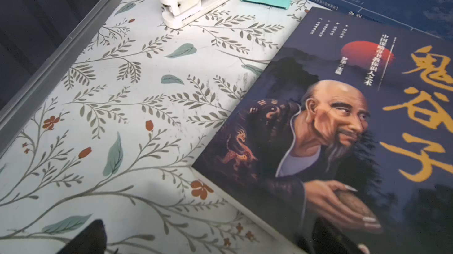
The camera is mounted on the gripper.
How much left-right adjustment before the fingers are lined up with the navy book at [357, 138]? No need to be exact. Spell it out.
ten centimetres right
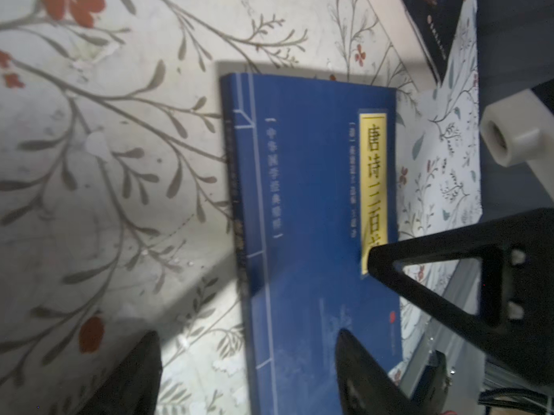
How much left-right adjustment before the fingers are lined up with the yellow label? No need to be exact. Spell it out.
eight centimetres right
